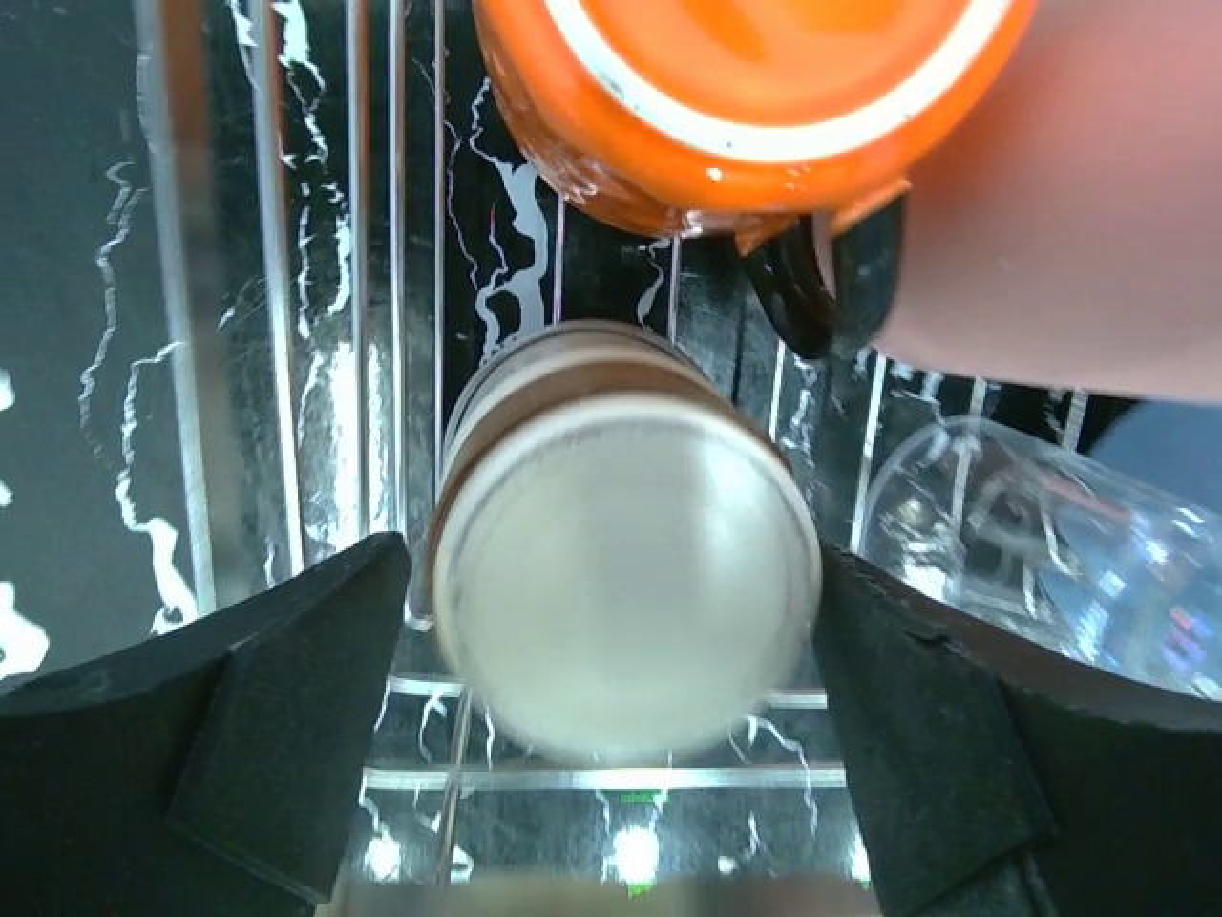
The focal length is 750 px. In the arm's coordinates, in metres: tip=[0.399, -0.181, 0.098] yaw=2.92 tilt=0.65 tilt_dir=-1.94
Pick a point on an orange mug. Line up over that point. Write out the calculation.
Orange mug: at (739, 119)
Spot straight below the gripper: (604, 562)
Offset right in the image ≈ 0.015 m
Offset up in the image ≈ 0.075 m
Image right, in the arm's axes = (cos(yaw), sin(yaw)) = (cos(2.92), sin(2.92)) = (-0.976, 0.220)
Image up, in the arm's axes = (-sin(yaw), cos(yaw)) = (-0.220, -0.976)
Move = offset right · image right + offset up · image up = 0.015 · (-0.976, 0.220) + 0.075 · (-0.220, -0.976) = (-0.031, -0.070) m
New position = tip + move = (0.399, -0.181) + (-0.031, -0.070) = (0.368, -0.251) m
Length of the move = √((-0.031)² + (-0.070)²) = 0.077 m
Already lined up (within 0.02 m)? 0.077 ≥ 0.02, so no
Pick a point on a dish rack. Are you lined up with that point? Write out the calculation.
Dish rack: at (392, 237)
Spot straight below the gripper: (604, 562)
Offset right in the image ≈ -0.052 m
Offset up in the image ≈ 0.067 m
Image right, in the arm's axes = (cos(yaw), sin(yaw)) = (cos(2.92), sin(2.92)) = (-0.976, 0.220)
Image up, in the arm's axes = (-sin(yaw), cos(yaw)) = (-0.220, -0.976)
Move = offset right · image right + offset up · image up = -0.052 · (-0.976, 0.220) + 0.067 · (-0.220, -0.976) = (0.036, -0.077) m
New position = tip + move = (0.399, -0.181) + (0.036, -0.077) = (0.435, -0.258) m
Length of the move = √(0.036² + (-0.077)²) = 0.085 m
Lined up (within 0.02 m)? 0.085 ≥ 0.02, so no
